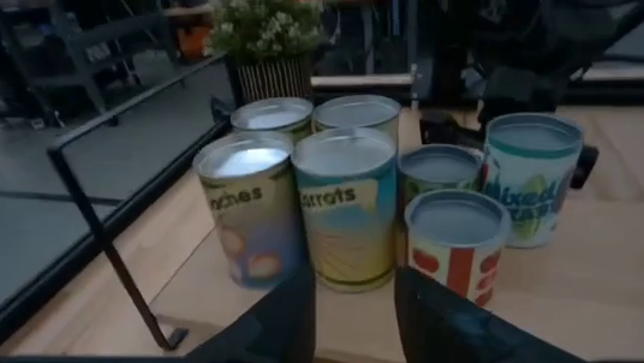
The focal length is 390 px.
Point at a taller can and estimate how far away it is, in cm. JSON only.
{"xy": [523, 180], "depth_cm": 27.6}
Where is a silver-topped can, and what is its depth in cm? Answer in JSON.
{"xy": [280, 114], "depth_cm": 31.9}
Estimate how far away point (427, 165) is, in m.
0.320
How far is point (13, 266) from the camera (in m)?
2.001
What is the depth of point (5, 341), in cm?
33.8
